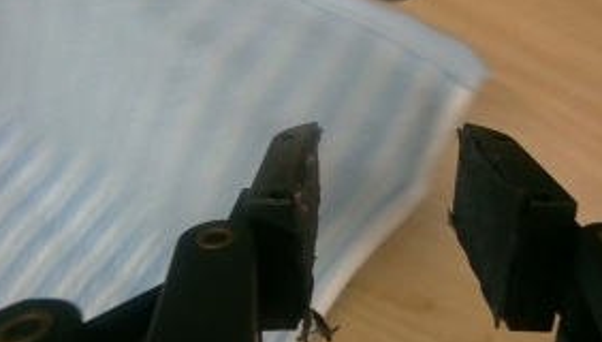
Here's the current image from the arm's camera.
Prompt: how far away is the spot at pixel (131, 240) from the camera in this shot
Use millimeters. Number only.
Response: 249

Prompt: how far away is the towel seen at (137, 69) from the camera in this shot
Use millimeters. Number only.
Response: 268

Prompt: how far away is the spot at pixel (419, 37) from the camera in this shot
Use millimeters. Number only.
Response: 265

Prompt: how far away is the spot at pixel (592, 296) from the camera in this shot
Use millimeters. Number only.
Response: 61

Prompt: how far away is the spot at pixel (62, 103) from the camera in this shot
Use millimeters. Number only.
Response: 266

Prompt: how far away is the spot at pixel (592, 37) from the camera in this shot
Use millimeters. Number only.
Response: 261

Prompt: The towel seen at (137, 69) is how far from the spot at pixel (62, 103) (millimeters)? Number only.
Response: 44

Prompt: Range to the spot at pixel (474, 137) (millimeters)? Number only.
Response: 93

